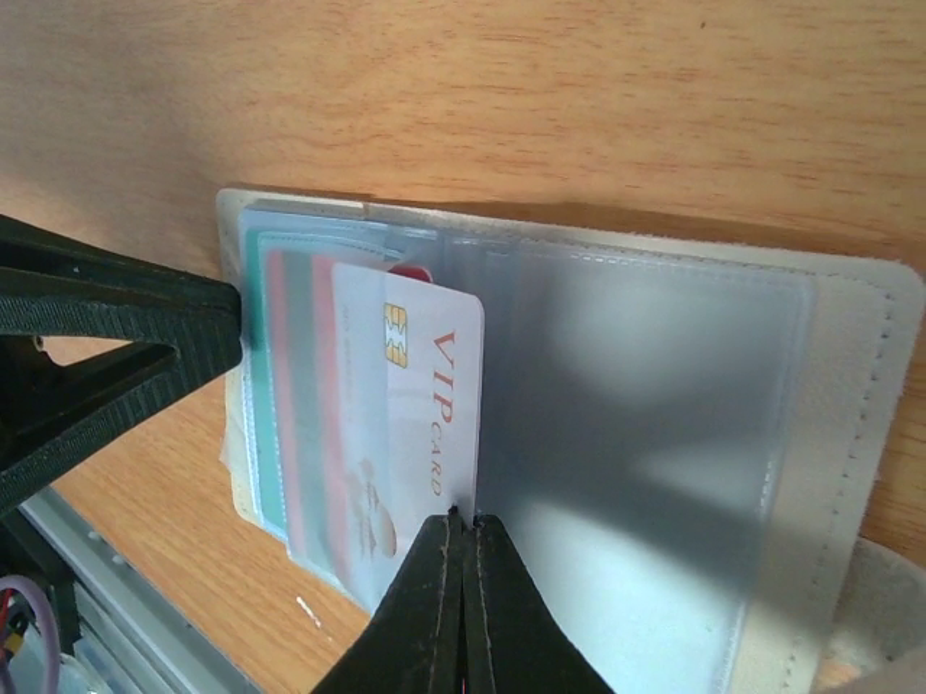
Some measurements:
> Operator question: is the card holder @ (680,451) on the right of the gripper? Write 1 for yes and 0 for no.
1
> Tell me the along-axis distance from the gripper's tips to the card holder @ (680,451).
Around 0.008 meters.
